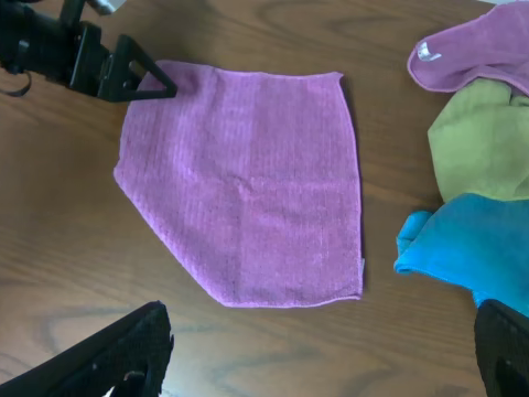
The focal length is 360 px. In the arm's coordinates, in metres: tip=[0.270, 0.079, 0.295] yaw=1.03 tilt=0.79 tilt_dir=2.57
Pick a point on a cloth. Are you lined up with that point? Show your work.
Cloth: pixel (238, 172)
Where the gripper would land if lowered straight down: (310, 329)
Offset right in the image ≈ -0.089 m
Offset up in the image ≈ 0.179 m
Image right, in the arm's axes = (cos(yaw), sin(yaw)) = (cos(1.03), sin(1.03)) = (0.515, 0.857)
Image up, in the arm's axes = (-sin(yaw), cos(yaw)) = (-0.857, 0.515)
Move = offset right × image right + offset up × image up = -0.089 × (0.515, 0.857) + 0.179 × (-0.857, 0.515) = (-0.199, 0.016) m
Target = tip + move = (0.270, 0.079) + (-0.199, 0.016) = (0.071, 0.095) m
Length of the move = √((-0.199)² + 0.016²) = 0.200 m
Lined up (within 0.02 m)? 0.200 ≥ 0.02, so no
